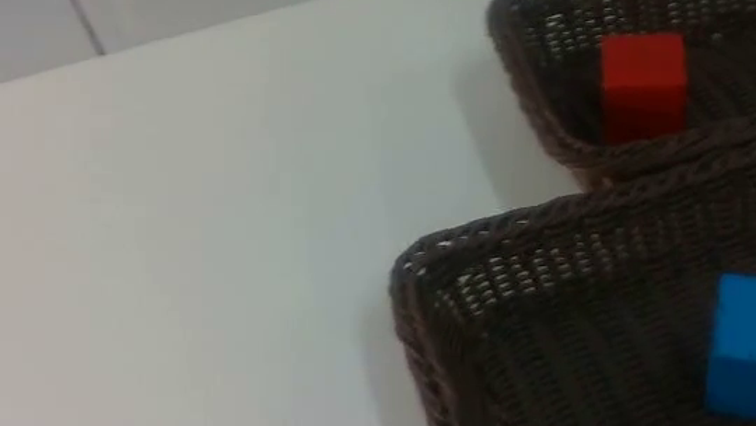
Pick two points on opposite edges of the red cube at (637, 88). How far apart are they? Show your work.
Physical size: about 4.9 cm
Endpoints: (602, 89), (686, 87)
Apparent size = sqrt((686 - 602)^2 + (89 - 87)^2) = 84 px
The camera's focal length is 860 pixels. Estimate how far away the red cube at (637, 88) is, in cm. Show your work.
Distance from the camera = focal length * physical size / apparent size = 860 * 4.9 / 84 = 50.2 cm
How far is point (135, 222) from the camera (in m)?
0.579
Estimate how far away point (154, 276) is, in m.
0.545
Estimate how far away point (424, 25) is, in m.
0.695
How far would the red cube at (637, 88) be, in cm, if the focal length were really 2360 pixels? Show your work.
Distance from the camera = focal length * physical size / apparent size = 2360 * 4.9 / 84 = 137.7 cm
